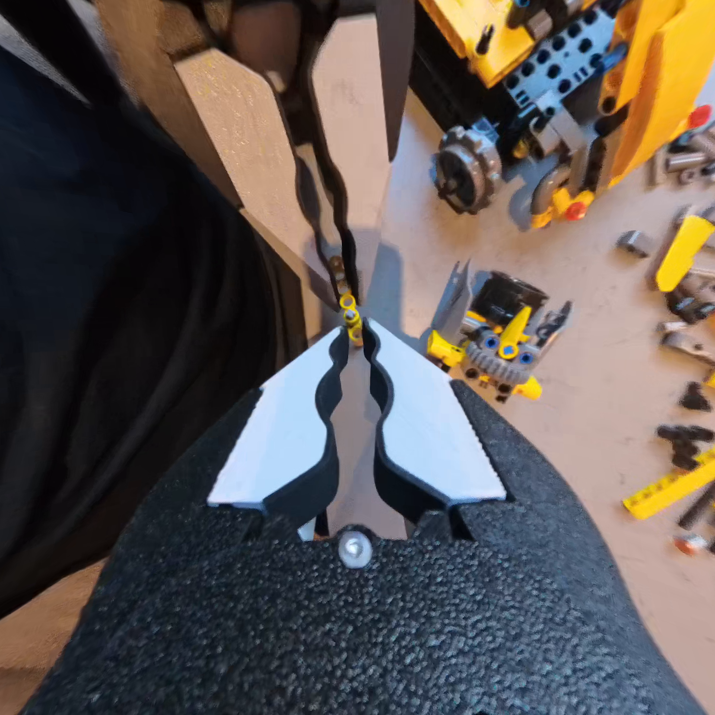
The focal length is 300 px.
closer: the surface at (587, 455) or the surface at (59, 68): surface at (587, 455)
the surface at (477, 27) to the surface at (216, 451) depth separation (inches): 2.1
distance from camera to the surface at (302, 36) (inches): 4.3
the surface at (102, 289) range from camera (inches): 5.8
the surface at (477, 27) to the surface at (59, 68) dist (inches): 15.0
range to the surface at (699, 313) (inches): 6.3
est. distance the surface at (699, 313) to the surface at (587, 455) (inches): 3.7
